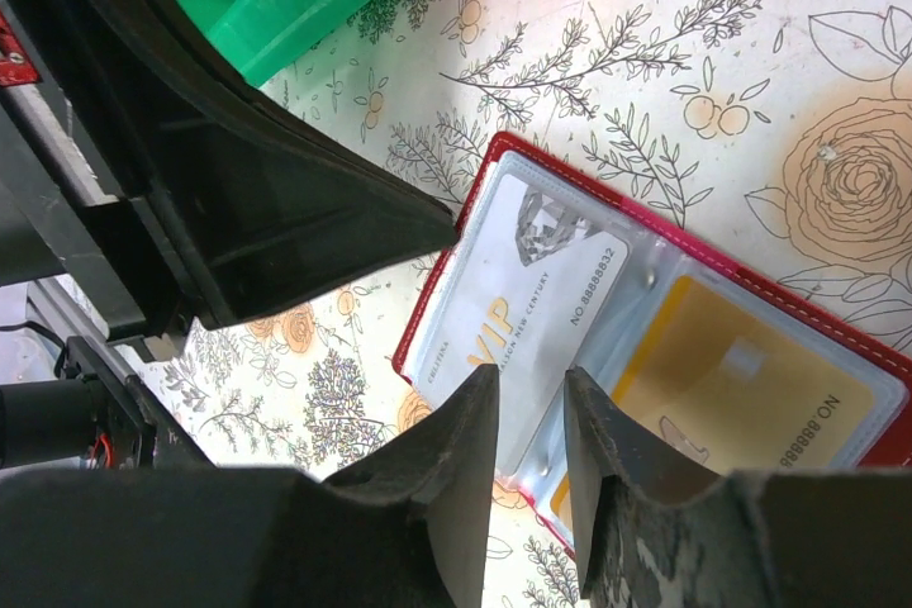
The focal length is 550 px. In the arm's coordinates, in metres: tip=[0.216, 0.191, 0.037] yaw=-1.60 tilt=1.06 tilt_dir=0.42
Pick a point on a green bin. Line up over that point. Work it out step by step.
Green bin: at (261, 32)
Where the gripper would land: (593, 369)
Gap right in the picture: about -0.135 m
Gap up in the picture: about 0.137 m
Picture right, in the arm's axes = (cos(yaw), sin(yaw)) = (cos(-1.60), sin(-1.60)) = (-0.029, -1.000)
Picture up, in the arm's axes = (-sin(yaw), cos(yaw)) = (1.000, -0.029)
Move = gap right * picture right + gap up * picture up = -0.135 * (-0.029, -1.000) + 0.137 * (1.000, -0.029) = (0.141, 0.131) m
Target = tip + move = (0.216, 0.191) + (0.141, 0.131) = (0.357, 0.322) m
Distance to move = sqrt(0.141^2 + 0.131^2) = 0.192 m
Lined up before the move (within 0.02 m)? 0.192 >= 0.02, so no
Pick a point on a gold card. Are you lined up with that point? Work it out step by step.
Gold card: at (746, 399)
Where the gripper would land: (593, 369)
Gap right in the picture: about 0.050 m
Gap up in the picture: about -0.005 m
Picture right, in the arm's axes = (cos(yaw), sin(yaw)) = (cos(-1.60), sin(-1.60)) = (-0.029, -1.000)
Picture up, in the arm's axes = (-sin(yaw), cos(yaw)) = (1.000, -0.029)
Move = gap right * picture right + gap up * picture up = 0.050 * (-0.029, -1.000) + (-0.005) * (1.000, -0.029) = (-0.006, -0.050) m
Target = tip + move = (0.216, 0.191) + (-0.006, -0.050) = (0.210, 0.141) m
Distance to move = sqrt((-0.006)^2 + (-0.050)^2) = 0.050 m
Lined up (within 0.02 m)? 0.050 >= 0.02, so no
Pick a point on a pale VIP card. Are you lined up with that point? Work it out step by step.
Pale VIP card: at (545, 259)
Where the gripper would land: (593, 369)
Gap right in the picture: about -0.006 m
Gap up in the picture: about 0.034 m
Picture right, in the arm's axes = (cos(yaw), sin(yaw)) = (cos(-1.60), sin(-1.60)) = (-0.029, -1.000)
Picture up, in the arm's axes = (-sin(yaw), cos(yaw)) = (1.000, -0.029)
Move = gap right * picture right + gap up * picture up = -0.006 * (-0.029, -1.000) + 0.034 * (1.000, -0.029) = (0.034, 0.005) m
Target = tip + move = (0.216, 0.191) + (0.034, 0.005) = (0.250, 0.196) m
Distance to move = sqrt(0.034^2 + 0.005^2) = 0.034 m
Lined up (within 0.02 m)? 0.034 >= 0.02, so no
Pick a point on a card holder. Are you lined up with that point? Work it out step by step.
Card holder: at (574, 284)
Where the gripper would land: (593, 369)
Gap right in the picture: about 0.003 m
Gap up in the picture: about 0.026 m
Picture right, in the arm's axes = (cos(yaw), sin(yaw)) = (cos(-1.60), sin(-1.60)) = (-0.029, -1.000)
Picture up, in the arm's axes = (-sin(yaw), cos(yaw)) = (1.000, -0.029)
Move = gap right * picture right + gap up * picture up = 0.003 * (-0.029, -1.000) + 0.026 * (1.000, -0.029) = (0.026, -0.004) m
Target = tip + move = (0.216, 0.191) + (0.026, -0.004) = (0.242, 0.187) m
Distance to move = sqrt(0.026^2 + (-0.004)^2) = 0.026 m
Lined up (within 0.02 m)? 0.026 >= 0.02, so no
